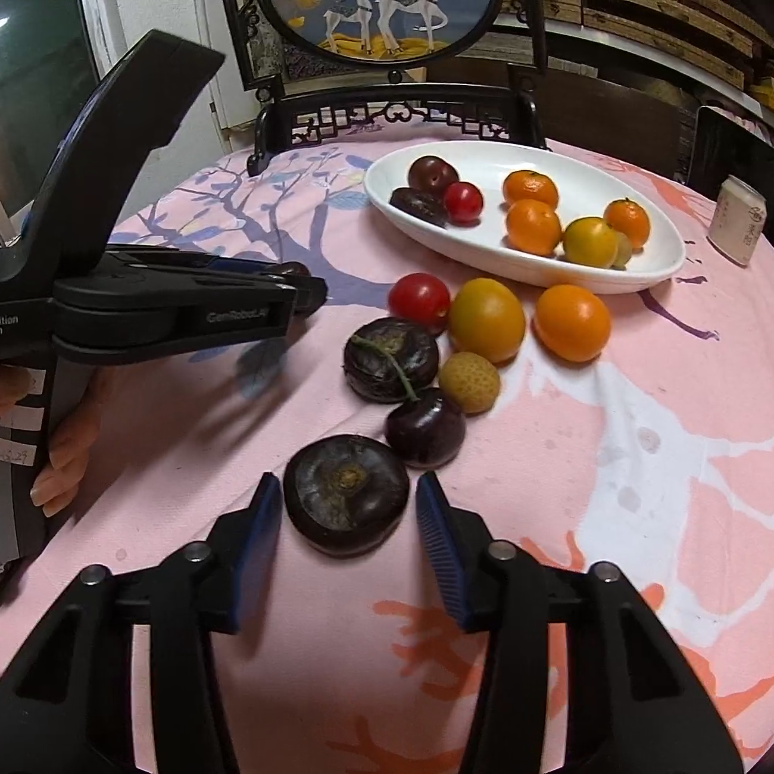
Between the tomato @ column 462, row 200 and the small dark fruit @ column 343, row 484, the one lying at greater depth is the tomato.
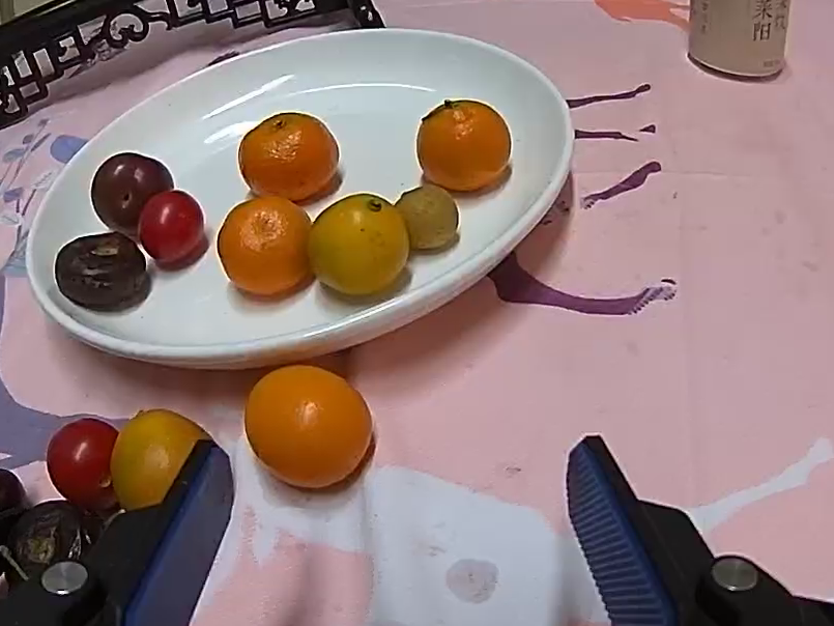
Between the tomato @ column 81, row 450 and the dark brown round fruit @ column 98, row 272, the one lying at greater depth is the dark brown round fruit.
